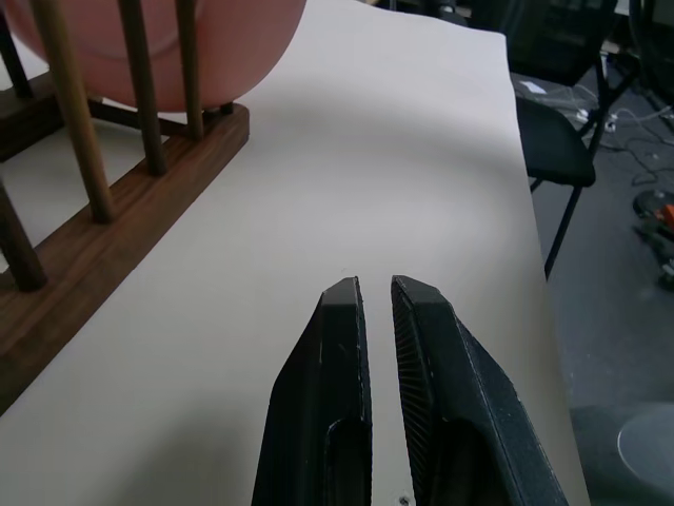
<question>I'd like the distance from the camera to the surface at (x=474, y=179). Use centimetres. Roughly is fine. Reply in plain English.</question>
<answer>From where the picture was taken, the surface at (x=474, y=179) is about 27 centimetres away.</answer>
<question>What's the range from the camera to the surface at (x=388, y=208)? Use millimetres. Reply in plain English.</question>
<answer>The estimated depth of the surface at (x=388, y=208) from the camera is 230 millimetres.</answer>
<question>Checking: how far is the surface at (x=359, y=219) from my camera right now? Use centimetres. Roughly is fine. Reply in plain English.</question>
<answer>Looking through the camera, the surface at (x=359, y=219) is about 22 centimetres away.</answer>
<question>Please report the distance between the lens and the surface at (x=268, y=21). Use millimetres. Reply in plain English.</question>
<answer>From the viewpoint of this photo, the surface at (x=268, y=21) is 194 millimetres away.</answer>
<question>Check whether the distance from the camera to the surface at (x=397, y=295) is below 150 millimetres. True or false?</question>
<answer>True.</answer>
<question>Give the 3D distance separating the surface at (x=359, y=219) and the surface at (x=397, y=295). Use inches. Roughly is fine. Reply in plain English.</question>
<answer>Taking depth into account, the surface at (x=359, y=219) and the surface at (x=397, y=295) are 5 inches apart.</answer>
